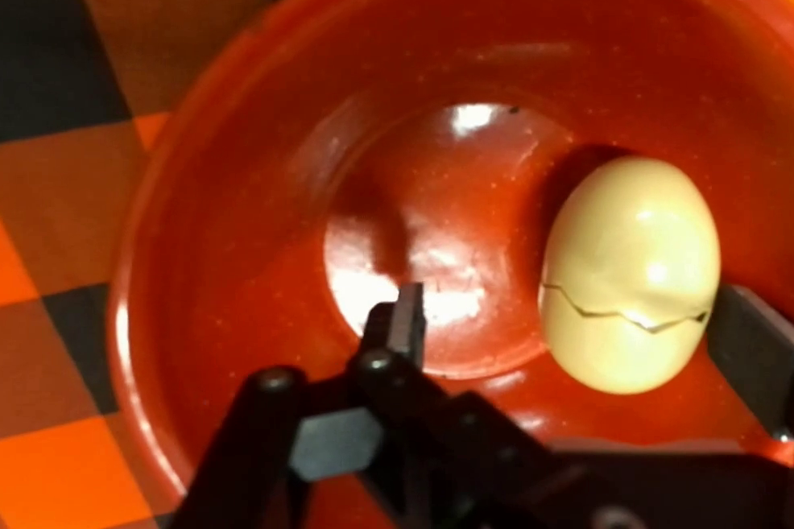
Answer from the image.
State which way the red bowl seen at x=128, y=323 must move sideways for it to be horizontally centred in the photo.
right
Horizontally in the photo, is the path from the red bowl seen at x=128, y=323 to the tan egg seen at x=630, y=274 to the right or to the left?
right
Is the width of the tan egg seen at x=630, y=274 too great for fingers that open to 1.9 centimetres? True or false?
True
